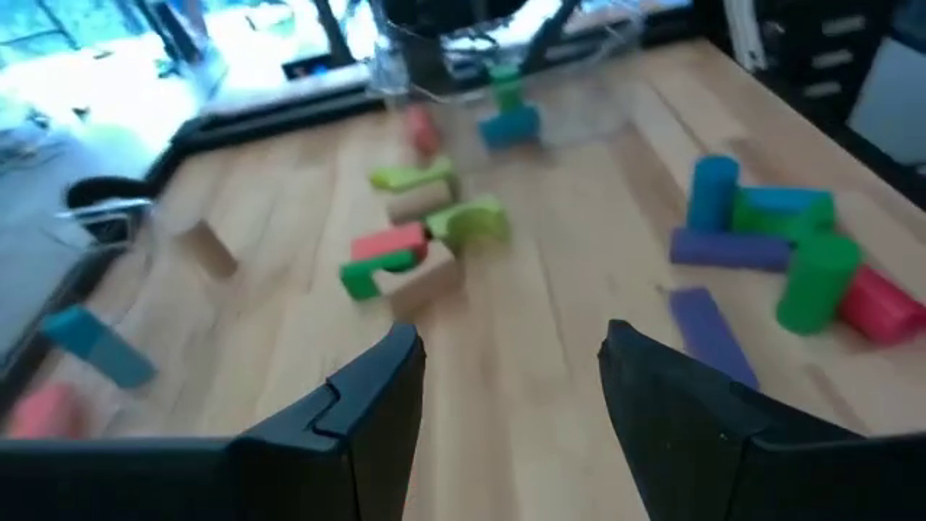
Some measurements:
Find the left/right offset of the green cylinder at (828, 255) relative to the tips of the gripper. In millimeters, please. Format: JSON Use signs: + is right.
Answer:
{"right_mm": 185}
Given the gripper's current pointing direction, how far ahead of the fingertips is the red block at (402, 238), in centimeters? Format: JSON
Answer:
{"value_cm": 27}
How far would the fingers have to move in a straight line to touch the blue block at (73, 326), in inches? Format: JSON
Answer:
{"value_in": 14}
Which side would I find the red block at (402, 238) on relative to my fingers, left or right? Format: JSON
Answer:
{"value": "left"}
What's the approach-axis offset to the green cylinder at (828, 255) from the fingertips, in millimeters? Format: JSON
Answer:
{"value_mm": 143}
